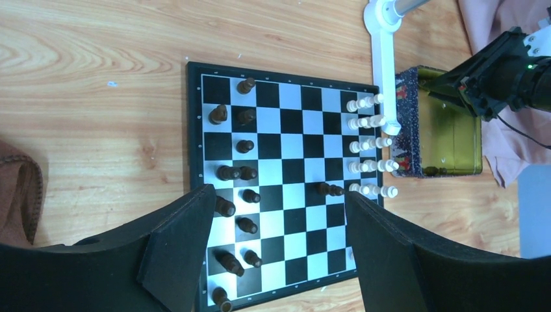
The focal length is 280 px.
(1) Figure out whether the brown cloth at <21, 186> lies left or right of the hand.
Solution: left
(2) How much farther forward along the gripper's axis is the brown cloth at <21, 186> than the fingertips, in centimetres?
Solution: 4.8
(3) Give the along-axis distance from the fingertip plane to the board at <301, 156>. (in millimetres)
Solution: 154
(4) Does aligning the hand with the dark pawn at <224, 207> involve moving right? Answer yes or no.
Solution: No
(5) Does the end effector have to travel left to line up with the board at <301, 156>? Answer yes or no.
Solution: No
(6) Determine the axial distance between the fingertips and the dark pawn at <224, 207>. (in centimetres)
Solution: 5.3
